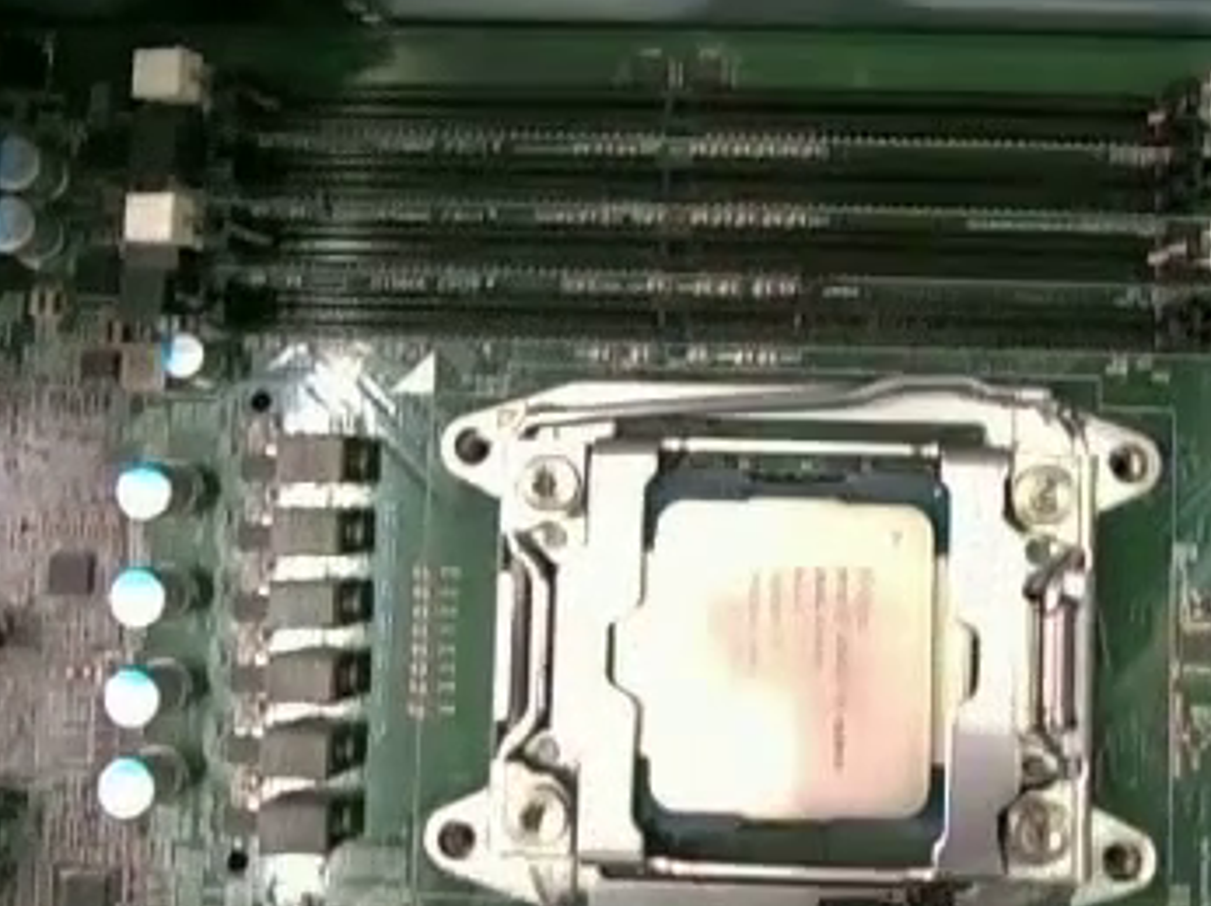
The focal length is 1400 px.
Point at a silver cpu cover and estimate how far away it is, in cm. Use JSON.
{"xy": [792, 645], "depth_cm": 19.0}
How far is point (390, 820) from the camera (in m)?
0.20
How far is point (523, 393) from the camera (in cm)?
20.1
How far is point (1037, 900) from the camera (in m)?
0.19
